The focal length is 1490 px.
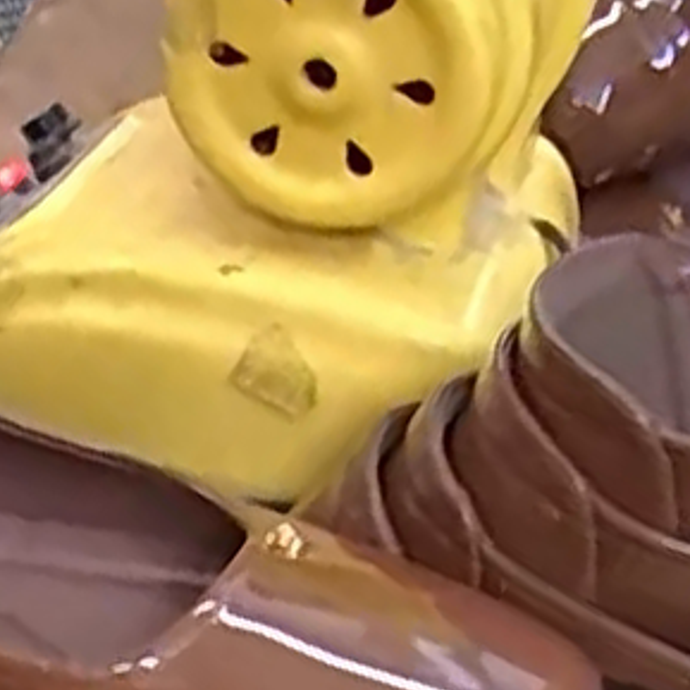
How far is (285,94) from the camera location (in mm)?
410

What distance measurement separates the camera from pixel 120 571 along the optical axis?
0.37 m

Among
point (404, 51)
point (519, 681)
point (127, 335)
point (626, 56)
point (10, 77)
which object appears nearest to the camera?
point (519, 681)

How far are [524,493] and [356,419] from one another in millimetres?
97

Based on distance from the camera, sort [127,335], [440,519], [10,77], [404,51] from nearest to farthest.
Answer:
[440,519] → [404,51] → [127,335] → [10,77]

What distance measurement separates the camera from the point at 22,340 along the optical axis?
453 mm

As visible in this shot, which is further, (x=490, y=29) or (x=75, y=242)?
(x=75, y=242)

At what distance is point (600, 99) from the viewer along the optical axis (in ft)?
1.85

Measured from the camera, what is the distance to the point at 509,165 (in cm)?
49.3

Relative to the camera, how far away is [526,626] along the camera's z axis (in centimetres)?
31.3

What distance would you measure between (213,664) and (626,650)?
3.71 inches

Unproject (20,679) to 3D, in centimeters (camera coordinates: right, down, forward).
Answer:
(-6.6, 6.8, 30.1)

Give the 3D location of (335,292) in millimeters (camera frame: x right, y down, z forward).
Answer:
(-3, -15, 430)

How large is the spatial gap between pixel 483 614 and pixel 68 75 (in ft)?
1.59

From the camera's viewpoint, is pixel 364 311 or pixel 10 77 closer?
pixel 364 311

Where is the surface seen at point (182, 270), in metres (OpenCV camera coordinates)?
(-0.048, -0.022, 0.433)

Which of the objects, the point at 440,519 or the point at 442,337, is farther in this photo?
the point at 442,337

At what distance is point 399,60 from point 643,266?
0.09 meters

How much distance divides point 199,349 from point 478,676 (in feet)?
0.52

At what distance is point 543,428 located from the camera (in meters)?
0.34

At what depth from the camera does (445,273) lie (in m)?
0.44

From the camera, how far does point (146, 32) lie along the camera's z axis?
30.26 inches

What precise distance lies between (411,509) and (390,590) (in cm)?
3.2
